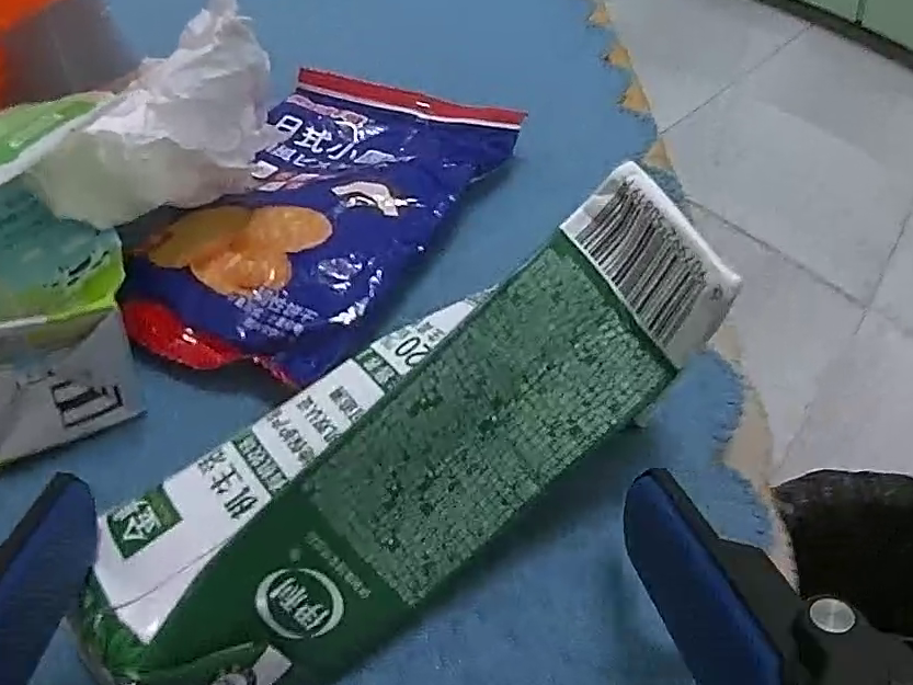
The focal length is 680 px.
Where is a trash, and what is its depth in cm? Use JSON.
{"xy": [247, 580], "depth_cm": 10.2}
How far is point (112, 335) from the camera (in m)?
0.144
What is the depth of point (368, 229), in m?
0.185
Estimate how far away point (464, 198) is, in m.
0.197
